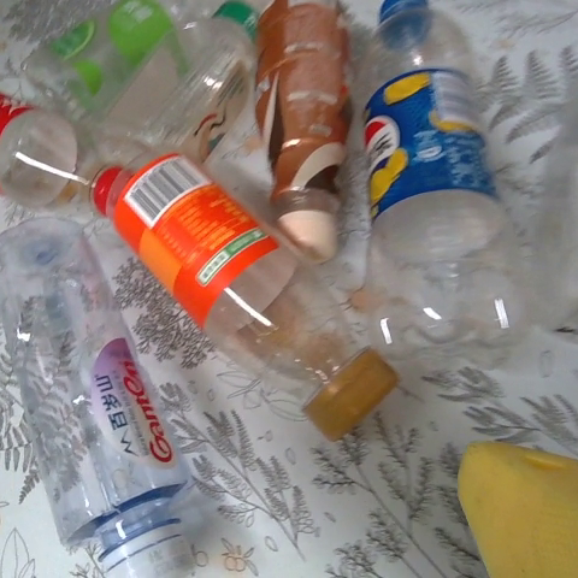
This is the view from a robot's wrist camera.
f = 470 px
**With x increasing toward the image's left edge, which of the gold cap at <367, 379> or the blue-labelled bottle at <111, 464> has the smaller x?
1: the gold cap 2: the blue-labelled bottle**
1

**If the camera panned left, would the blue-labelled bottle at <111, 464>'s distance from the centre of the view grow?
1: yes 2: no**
2

